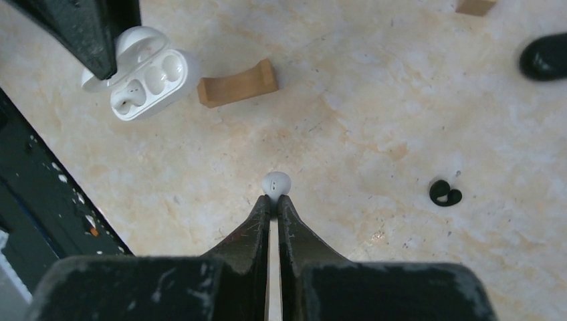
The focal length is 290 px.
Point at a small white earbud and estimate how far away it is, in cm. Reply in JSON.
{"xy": [276, 182], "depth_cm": 14.6}
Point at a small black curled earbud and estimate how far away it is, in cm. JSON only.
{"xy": [440, 190], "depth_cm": 26.0}
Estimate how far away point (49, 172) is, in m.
0.329
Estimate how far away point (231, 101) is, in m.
0.296
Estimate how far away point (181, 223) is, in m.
0.306
